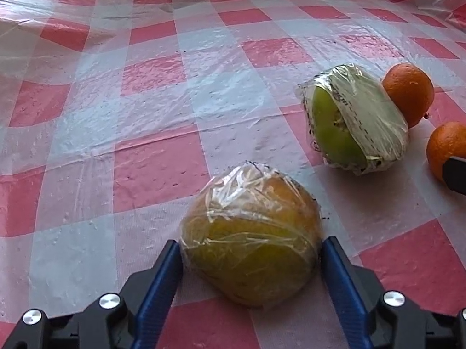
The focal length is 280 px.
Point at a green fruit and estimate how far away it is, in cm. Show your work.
Position in the image: (334, 139)
Opposite edges: (311, 98), (350, 167)
Apparent size = sqrt((350 - 311)^2 + (167 - 98)^2) = 79 px
True size ≈ 3.9 cm
Distance from the camera = focal length * true size / apparent size = 280 * 3.9 / 79 = 13.8 cm
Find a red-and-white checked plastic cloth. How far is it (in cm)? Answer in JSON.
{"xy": [63, 102], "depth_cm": 20.9}
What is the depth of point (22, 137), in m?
0.18
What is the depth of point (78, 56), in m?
0.25
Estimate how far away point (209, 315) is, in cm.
10.9
